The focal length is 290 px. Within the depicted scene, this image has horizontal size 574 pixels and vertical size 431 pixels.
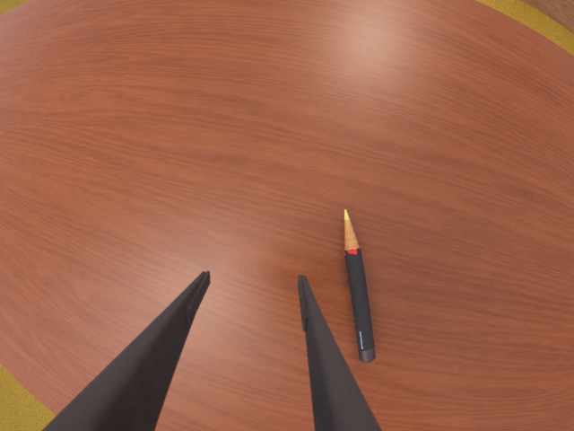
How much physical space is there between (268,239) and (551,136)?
0.823 feet

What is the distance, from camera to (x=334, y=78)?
0.186 meters

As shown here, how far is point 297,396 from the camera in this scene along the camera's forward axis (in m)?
0.165

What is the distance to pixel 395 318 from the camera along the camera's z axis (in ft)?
0.544

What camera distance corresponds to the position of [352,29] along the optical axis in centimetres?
19.0

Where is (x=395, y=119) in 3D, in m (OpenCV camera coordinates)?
(0.074, -0.065, 0.179)

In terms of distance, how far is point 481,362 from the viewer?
0.156 m

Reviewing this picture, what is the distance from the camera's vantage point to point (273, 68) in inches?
7.51

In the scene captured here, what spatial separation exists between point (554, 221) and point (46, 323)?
44.5 cm

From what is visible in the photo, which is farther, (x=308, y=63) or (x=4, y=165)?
(x=4, y=165)

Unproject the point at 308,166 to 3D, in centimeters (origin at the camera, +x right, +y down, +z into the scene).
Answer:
(1.3, -3.1, 18.1)

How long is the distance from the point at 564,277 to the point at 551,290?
0.065 feet

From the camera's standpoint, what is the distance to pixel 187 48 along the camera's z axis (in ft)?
0.656

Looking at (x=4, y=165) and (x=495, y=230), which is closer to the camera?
(x=495, y=230)

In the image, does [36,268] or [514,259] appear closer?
[514,259]

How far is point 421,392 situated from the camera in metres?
0.158

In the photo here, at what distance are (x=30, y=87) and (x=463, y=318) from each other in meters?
0.479

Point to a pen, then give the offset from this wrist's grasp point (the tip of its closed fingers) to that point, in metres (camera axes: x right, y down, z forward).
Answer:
(359,294), offset (0.056, 0.018, 0.038)
